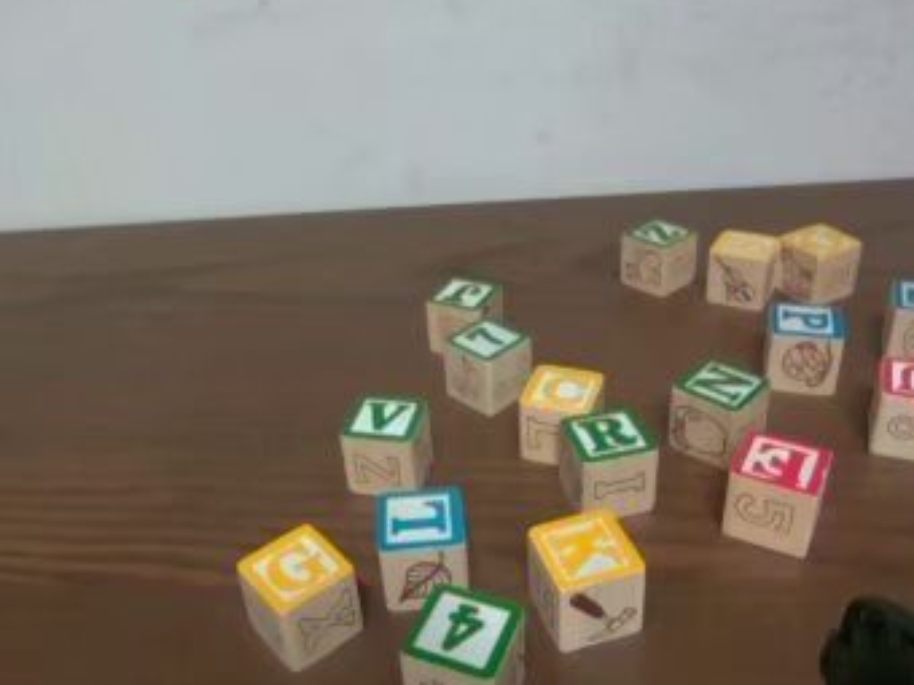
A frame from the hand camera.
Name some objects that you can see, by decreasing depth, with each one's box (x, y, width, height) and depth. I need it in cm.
- wooden alphabet block: [621, 220, 78, 78]; 46.8 cm
- wooden alphabet block: [707, 231, 75, 81]; 44.7 cm
- wooden alphabet block: [780, 226, 83, 78]; 44.0 cm
- wooden alphabet block: [444, 320, 88, 96]; 38.6 cm
- wooden alphabet block: [763, 301, 81, 94]; 37.9 cm
- wooden alphabet block: [519, 365, 86, 100]; 36.0 cm
- wooden alphabet block: [341, 395, 92, 99]; 34.6 cm
- wooden alphabet block: [669, 360, 100, 110]; 34.4 cm
- wooden alphabet block: [559, 408, 100, 108]; 32.3 cm
- wooden alphabet block: [720, 432, 113, 127]; 30.6 cm
- wooden alphabet block: [376, 486, 94, 126]; 29.8 cm
- wooden alphabet block: [239, 524, 124, 148]; 28.2 cm
- wooden alphabet block: [527, 510, 118, 143]; 27.6 cm

